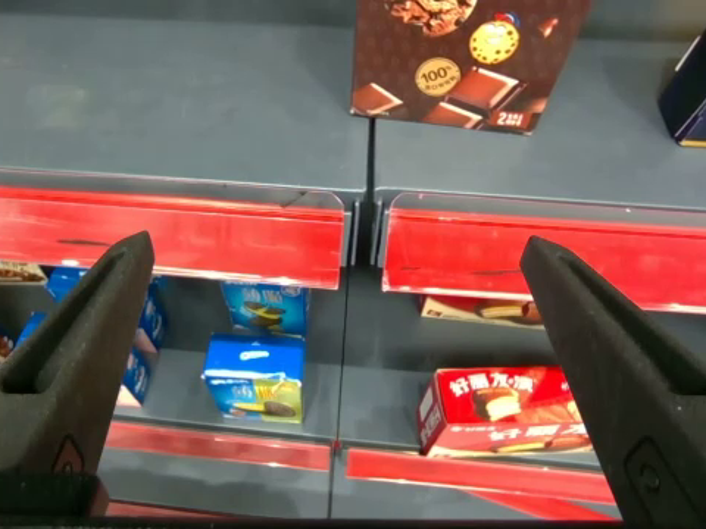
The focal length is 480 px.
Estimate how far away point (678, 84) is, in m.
0.234
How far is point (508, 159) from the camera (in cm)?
22.8
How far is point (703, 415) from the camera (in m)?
0.072
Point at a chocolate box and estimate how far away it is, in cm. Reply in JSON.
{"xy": [471, 59], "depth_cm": 21.2}
